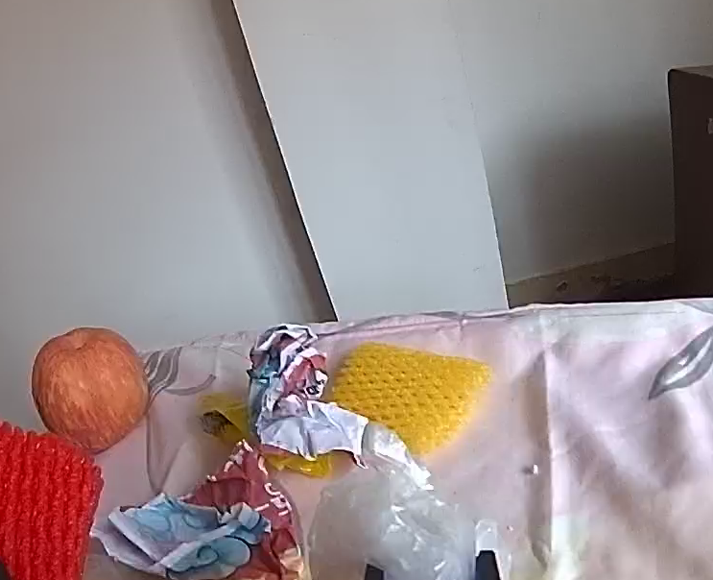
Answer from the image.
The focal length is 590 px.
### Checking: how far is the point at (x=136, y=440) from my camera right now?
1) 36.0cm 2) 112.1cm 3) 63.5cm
1

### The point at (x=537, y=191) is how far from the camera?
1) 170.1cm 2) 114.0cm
2

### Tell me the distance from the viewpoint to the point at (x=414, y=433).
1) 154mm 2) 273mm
2

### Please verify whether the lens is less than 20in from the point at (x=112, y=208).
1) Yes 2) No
2

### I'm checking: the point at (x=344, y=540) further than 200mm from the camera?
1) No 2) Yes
1

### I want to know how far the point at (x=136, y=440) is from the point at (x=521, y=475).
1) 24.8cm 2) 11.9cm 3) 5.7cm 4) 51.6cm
1

